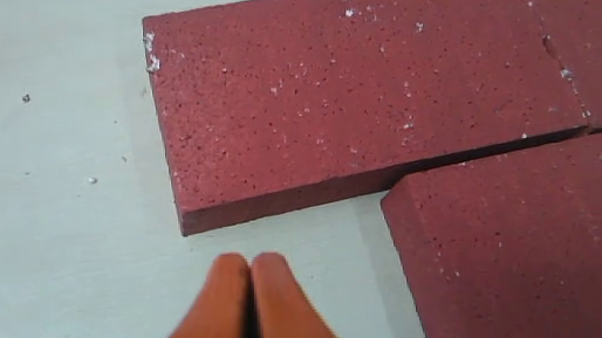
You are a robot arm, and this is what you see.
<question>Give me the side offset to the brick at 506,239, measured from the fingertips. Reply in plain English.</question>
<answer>About 5.3 inches to the right.</answer>
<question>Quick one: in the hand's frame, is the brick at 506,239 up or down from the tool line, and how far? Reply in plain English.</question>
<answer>Shift 3.1 inches down.</answer>
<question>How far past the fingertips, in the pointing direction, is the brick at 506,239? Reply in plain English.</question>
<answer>Approximately 6.4 inches.</answer>
